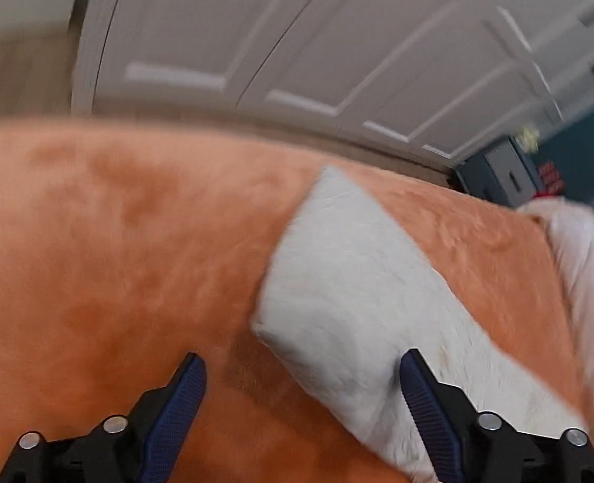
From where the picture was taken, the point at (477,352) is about 17.5 centimetres away.
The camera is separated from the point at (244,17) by 55.1 centimetres.
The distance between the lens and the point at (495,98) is 97.8 centimetres.
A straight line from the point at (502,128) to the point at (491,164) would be 19.4 centimetres long.
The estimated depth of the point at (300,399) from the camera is 11.8 centimetres.
